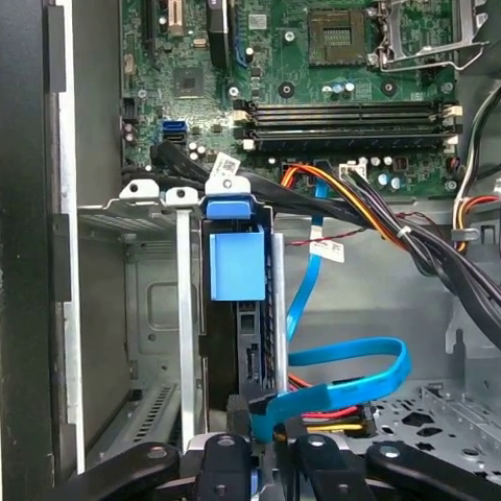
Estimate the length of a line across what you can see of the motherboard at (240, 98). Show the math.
Real size ≈ 24.2 cm
Opposite edges: (122, 98), (455, 98)
Apparent size = 455 - 122 = 333 px
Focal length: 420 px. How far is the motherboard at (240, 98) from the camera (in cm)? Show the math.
Depth = focal length × real size / apparent size = 420 × 24.2 / 333 = 30.5 cm
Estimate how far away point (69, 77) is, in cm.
15.1
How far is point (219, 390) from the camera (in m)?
0.166
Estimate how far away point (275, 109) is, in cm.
29.5
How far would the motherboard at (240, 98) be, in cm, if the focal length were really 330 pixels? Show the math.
Depth = focal length × real size / apparent size = 330 × 24.2 / 333 = 24.0 cm
